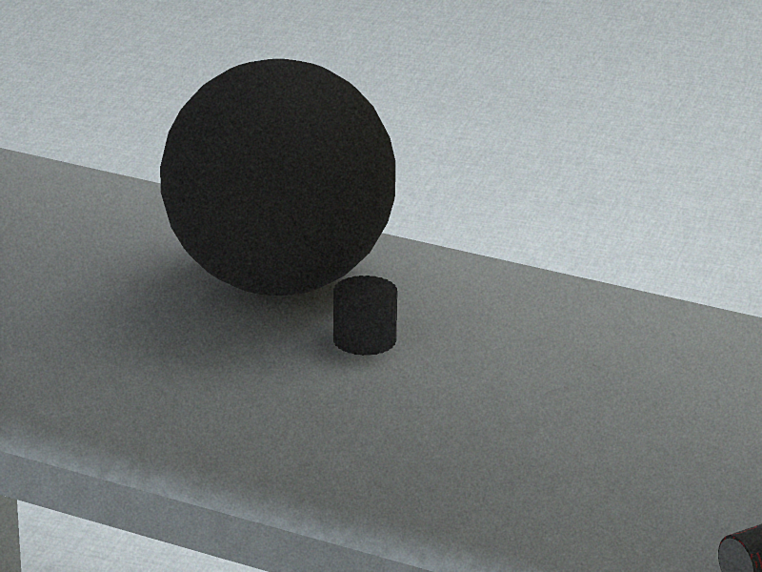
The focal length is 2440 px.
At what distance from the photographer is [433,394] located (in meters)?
0.648

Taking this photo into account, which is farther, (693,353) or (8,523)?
(8,523)

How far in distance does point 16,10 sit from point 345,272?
36.07 inches

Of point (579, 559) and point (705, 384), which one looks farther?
point (705, 384)

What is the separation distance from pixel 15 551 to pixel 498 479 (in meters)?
0.295

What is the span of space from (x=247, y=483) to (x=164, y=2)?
1002mm

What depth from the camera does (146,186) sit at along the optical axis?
762mm

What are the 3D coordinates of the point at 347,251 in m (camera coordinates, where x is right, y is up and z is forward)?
(-0.009, 0.010, 0.672)

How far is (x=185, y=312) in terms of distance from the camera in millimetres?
687

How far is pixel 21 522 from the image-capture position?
1.020 metres

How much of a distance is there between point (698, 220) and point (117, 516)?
0.730m

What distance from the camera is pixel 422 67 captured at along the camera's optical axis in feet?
4.863

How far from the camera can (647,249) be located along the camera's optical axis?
126.3 centimetres

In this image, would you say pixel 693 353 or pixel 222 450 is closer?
pixel 222 450

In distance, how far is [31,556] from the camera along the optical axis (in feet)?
3.275

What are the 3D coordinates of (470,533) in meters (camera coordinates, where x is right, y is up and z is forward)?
(0.021, -0.060, 0.587)

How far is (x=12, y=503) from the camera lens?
84.6 centimetres
